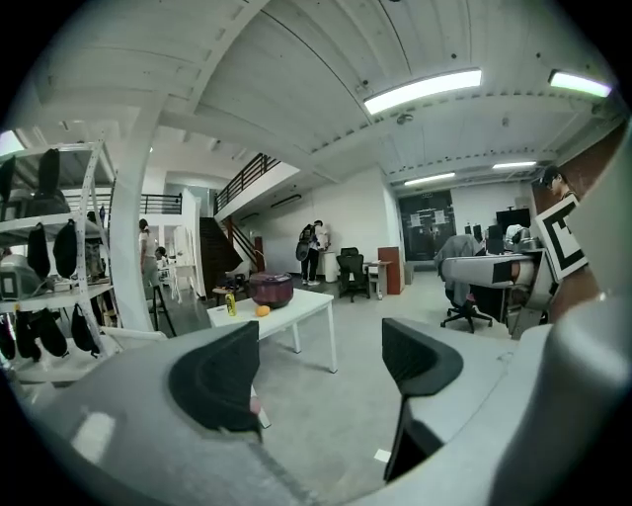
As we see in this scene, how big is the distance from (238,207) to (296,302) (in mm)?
4218

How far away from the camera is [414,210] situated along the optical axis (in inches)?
179.28

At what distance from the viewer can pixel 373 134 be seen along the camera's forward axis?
70.21 inches

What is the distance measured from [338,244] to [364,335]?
2.390 meters

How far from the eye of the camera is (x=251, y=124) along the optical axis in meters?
1.534

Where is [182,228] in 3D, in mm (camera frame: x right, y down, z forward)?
(-3725, -529, 3214)

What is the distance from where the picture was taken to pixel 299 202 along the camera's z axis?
4.309 metres

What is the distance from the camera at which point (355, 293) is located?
3.037m

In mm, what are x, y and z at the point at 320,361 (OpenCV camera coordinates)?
(19, 1119, 1264)

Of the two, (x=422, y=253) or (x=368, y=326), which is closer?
(x=368, y=326)

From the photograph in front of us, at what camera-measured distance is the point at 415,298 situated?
242.0 cm

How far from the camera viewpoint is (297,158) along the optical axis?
7.350 ft

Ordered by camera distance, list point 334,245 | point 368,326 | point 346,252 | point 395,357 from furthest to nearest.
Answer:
point 334,245, point 346,252, point 368,326, point 395,357

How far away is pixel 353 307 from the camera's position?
2.516 metres

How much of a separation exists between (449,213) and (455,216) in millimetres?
222

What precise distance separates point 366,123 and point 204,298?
169.54 inches

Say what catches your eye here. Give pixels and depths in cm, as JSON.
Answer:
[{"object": "dark red rice cooker", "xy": [272, 290], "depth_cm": 90.4}, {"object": "orange", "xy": [264, 311], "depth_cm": 83.5}, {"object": "small yellow bottle", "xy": [229, 305], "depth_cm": 83.8}]
